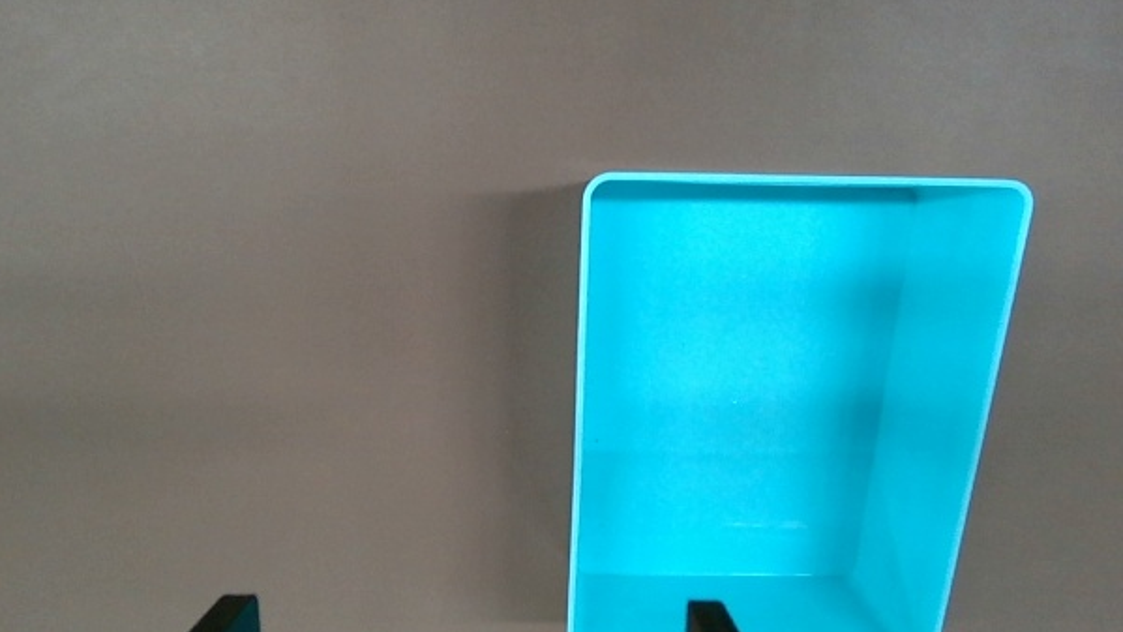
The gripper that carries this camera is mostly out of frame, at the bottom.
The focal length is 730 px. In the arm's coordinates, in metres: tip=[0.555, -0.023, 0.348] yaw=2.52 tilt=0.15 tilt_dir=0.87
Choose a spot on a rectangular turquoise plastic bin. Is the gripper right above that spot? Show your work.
Rectangular turquoise plastic bin: at (792, 338)
Going straight down, the gripper lands at: (512, 305)
Offset right in the image ≈ 0.194 m
Offset up in the image ≈ -0.026 m
Image right, in the arm's axes = (cos(yaw), sin(yaw)) = (cos(2.52), sin(2.52)) = (-0.813, 0.582)
Image up, in the arm's axes = (-sin(yaw), cos(yaw)) = (-0.582, -0.813)
Move = offset right × image right + offset up × image up = 0.194 × (-0.813, 0.582) + (-0.026) × (-0.582, -0.813) = (-0.143, 0.134) m
New position = tip + move = (0.555, -0.023) + (-0.143, 0.134) = (0.412, 0.111) m
Distance to move = √((-0.143)² + 0.134²) = 0.196 m
Lined up (within 0.02 m)? 0.196 ≥ 0.02, so no
